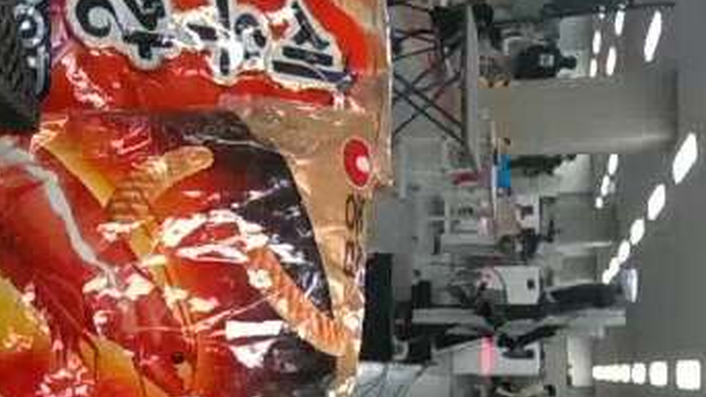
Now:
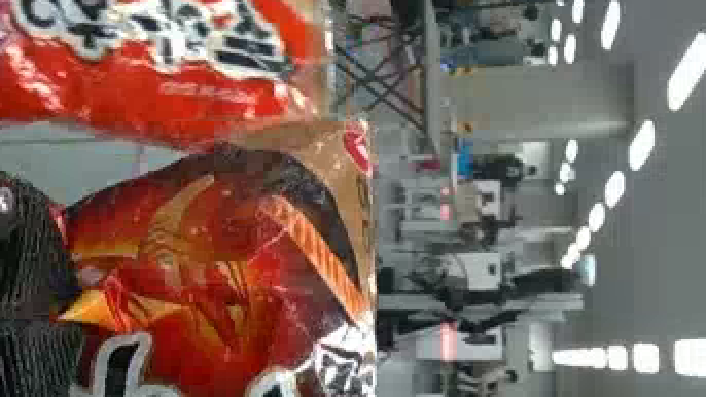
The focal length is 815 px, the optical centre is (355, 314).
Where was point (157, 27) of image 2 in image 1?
[214, 37]
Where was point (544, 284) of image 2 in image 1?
[584, 299]
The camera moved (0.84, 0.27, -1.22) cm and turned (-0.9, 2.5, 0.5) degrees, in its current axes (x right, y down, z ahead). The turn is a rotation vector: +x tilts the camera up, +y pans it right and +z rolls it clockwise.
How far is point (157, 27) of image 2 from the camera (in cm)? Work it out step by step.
Match in image 1: (214, 37)
Lens distortion: small
Without the rotation = (214, 37) rotated by (0.9, -2.5, -0.5) degrees = (174, 22)
Parallax in x = 174 - 157 = 17 px
Pixels from centre = 174 - 355 = -181 px
Depth = (focal length · move right - pixels from centre · move ahead) / parallax = (815 · 0.84 - (-181) · (-1.22)) / 17 = (684.6 - 220.82) / 17 = 463.78 / 17 = 27.3 cm
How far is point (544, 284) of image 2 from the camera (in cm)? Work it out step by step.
Match in image 1: (584, 299)
Lens distortion: small
Without the rotation = (584, 299) rotated by (0.9, -2.5, -0.5) degrees = (546, 285)
Parallax in x = 546 - 544 = 2 px, too small to triangulate
Depth ≈ 390.1 cm
